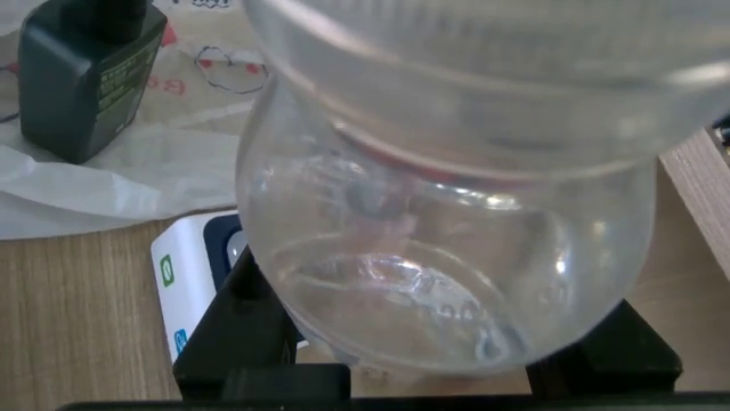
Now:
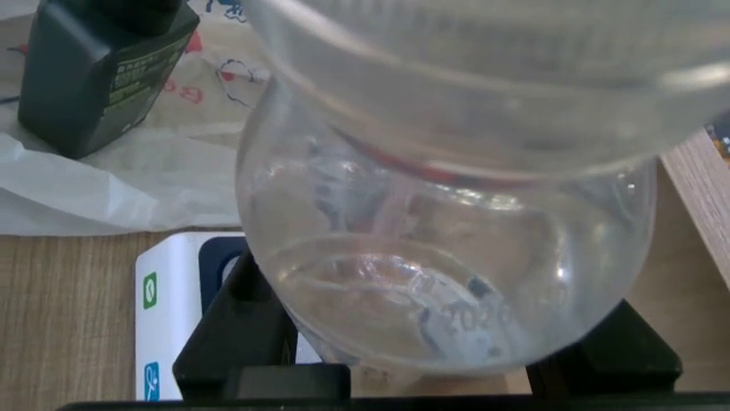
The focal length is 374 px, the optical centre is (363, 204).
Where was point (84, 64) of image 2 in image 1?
[71, 79]
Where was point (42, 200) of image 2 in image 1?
[60, 204]
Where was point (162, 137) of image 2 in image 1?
[154, 132]
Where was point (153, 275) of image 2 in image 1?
[167, 257]
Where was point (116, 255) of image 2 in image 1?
[133, 243]
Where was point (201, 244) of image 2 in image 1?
[204, 224]
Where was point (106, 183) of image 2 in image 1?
[111, 182]
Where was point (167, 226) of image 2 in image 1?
[172, 213]
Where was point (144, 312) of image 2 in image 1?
[165, 289]
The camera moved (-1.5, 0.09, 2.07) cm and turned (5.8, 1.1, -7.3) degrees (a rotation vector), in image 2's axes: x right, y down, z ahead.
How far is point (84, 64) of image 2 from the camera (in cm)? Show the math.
In image 1: (71, 79)
Lens distortion: small
With the camera's turn undone = (71, 79) rotated by (-5.8, -1.1, 7.3) degrees = (85, 83)
Parallax in y = 83 − 64 = 19 px
Pixels from centre = 83 − 204 = -121 px
Depth = (focal length × move down − pixels from centre × move ahead) ÷ parallax = (374 × 0.09 − (-121) × 2.07) ÷ 19 = (33.66 − (-250.47)) ÷ 19 = 284.13 ÷ 19 = 15.0 cm
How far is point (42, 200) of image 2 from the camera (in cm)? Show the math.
In image 1: (60, 204)
Lens distortion: small
With the camera's turn undone = (60, 204) rotated by (-5.8, -1.1, 7.3) degrees = (48, 202)
Parallax in x = 48 − 42 = 6 px, too small to triangulate
Depth ≈ 17.1 cm
